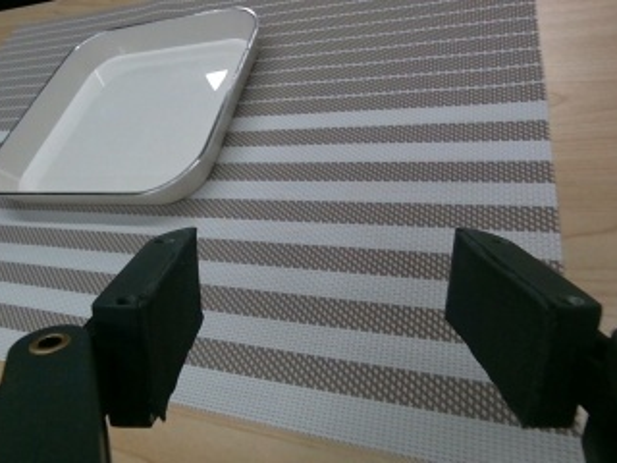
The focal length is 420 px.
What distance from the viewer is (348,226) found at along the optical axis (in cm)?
17.5

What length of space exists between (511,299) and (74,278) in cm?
19.3

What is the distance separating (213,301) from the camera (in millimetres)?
172

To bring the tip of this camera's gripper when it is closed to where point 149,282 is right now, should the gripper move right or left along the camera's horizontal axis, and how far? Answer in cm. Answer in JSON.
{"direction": "left", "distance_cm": 3.2}

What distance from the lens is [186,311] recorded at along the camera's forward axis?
0.286ft

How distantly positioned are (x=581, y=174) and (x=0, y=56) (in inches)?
17.89

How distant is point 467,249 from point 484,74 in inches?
5.53

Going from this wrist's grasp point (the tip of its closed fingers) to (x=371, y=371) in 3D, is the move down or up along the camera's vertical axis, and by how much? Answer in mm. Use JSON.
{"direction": "down", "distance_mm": 39}

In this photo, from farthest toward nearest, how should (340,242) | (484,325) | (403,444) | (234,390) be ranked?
(340,242) → (234,390) → (403,444) → (484,325)

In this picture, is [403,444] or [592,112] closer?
[403,444]

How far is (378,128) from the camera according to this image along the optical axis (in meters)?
0.20

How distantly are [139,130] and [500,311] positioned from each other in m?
0.23

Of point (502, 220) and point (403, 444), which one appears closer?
point (403, 444)

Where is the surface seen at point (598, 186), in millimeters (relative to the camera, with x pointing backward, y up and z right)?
(-157, 17, 106)

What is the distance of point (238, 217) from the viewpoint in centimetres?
19.3

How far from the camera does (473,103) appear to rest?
0.636 ft

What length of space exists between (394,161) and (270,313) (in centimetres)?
8.6

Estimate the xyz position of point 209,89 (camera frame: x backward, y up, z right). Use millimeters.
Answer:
(-252, 87, -61)

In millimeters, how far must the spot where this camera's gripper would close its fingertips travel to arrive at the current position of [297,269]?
59

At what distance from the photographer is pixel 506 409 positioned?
0.13 metres

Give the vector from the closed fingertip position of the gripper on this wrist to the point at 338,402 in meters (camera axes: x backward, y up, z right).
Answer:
(-0.027, -0.048, 0.006)

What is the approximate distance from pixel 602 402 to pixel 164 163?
0.21 meters

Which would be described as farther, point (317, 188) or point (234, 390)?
point (317, 188)

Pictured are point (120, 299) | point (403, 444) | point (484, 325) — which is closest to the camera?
point (120, 299)

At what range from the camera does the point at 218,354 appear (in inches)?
6.25

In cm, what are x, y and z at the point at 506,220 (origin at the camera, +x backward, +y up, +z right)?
(-15.9, 0.4, 7.4)

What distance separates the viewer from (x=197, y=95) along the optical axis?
0.828 feet
